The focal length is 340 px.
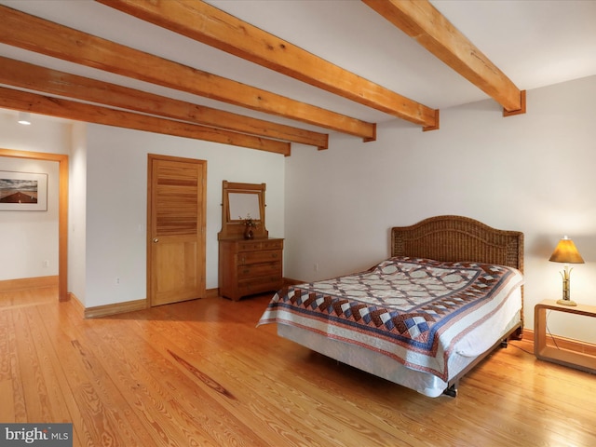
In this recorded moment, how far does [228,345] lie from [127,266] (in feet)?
6.44

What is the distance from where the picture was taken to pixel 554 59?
2674 mm

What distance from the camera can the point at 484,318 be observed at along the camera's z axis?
2.57 meters

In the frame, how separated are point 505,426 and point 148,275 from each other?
410 centimetres

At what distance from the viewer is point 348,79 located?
285cm

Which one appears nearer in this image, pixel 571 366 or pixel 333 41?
pixel 333 41

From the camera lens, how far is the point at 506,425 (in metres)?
2.04

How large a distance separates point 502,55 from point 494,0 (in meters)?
0.81

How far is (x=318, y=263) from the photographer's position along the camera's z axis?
5391 millimetres

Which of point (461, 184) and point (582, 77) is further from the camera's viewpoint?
point (461, 184)

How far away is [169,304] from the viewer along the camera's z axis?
183 inches

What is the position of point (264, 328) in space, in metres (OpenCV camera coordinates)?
(-0.37, 1.17, 3.78)

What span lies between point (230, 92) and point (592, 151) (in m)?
3.26

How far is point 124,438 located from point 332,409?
1.24 metres

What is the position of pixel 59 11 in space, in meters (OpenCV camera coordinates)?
(-1.43, -1.27, 2.03)

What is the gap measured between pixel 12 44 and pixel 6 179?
4.19m

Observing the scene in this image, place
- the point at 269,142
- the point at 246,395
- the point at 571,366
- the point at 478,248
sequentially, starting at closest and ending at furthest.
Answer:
the point at 246,395
the point at 571,366
the point at 478,248
the point at 269,142

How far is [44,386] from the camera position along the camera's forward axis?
2.44 m

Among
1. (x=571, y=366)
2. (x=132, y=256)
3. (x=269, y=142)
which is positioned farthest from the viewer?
(x=269, y=142)

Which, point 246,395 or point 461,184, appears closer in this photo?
point 246,395

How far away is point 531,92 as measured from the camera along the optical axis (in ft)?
10.9

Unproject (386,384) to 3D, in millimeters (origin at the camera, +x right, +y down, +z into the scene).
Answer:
(661, 1207, 2547)

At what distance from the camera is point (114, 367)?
276 centimetres
